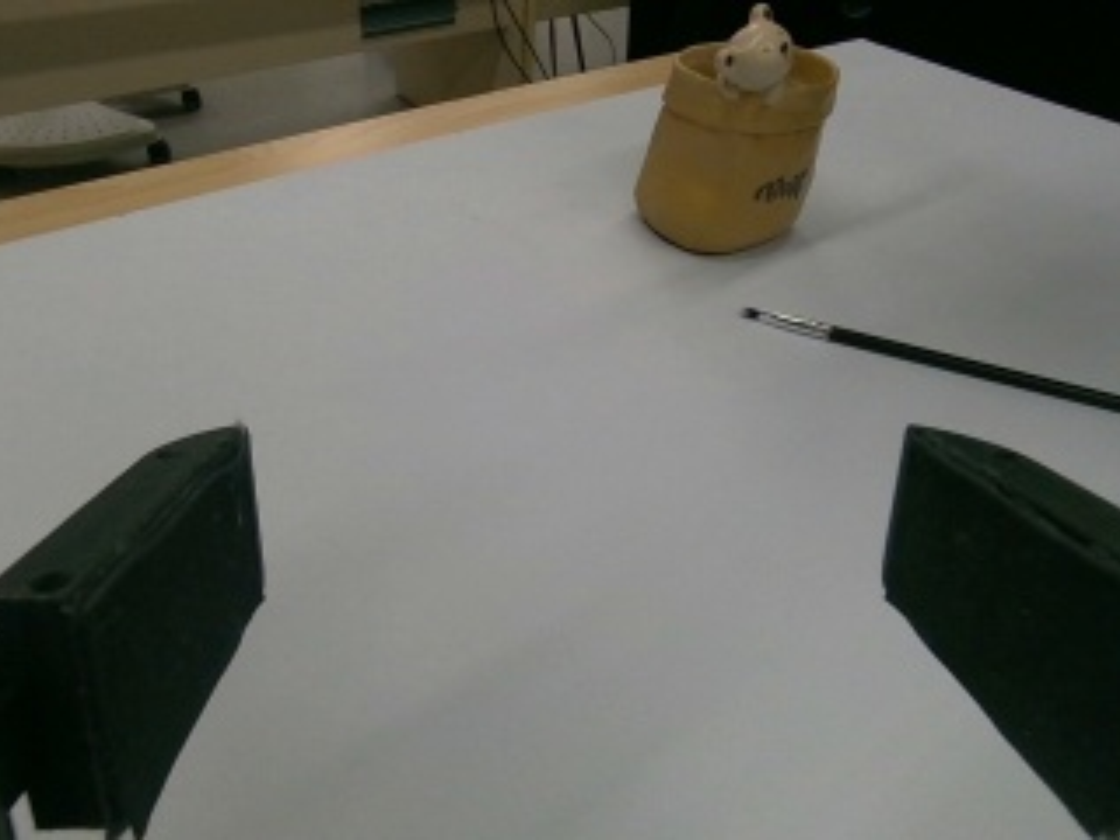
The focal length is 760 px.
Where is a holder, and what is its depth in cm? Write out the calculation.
Location: (733, 145)
Edge pixels: (663, 107), (817, 155)
Size in the image = √((817 − 663)² + (155 − 107)²) = 161 px
Real size ≈ 7.5 cm
Distance from the camera = focal length × real size ÷ size in the image = 760 × 7.5 ÷ 161 = 35.4 cm
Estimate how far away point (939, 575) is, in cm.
8.6
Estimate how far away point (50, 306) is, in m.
0.328
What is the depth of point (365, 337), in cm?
31.7
